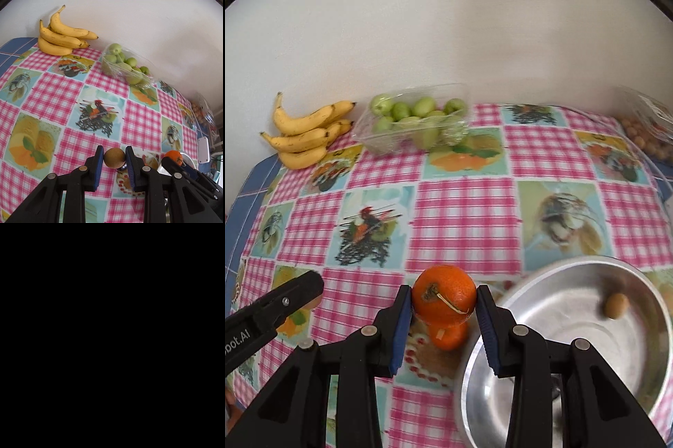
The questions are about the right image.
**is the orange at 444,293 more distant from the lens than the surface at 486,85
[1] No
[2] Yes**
[1] No

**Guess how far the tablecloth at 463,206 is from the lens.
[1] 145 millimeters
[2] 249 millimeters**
[2] 249 millimeters

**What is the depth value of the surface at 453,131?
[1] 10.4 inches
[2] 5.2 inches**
[1] 10.4 inches

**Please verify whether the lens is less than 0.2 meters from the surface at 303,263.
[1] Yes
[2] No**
[2] No

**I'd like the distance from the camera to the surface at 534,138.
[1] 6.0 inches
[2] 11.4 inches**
[2] 11.4 inches

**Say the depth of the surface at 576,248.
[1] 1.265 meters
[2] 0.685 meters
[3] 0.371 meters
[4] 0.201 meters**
[4] 0.201 meters

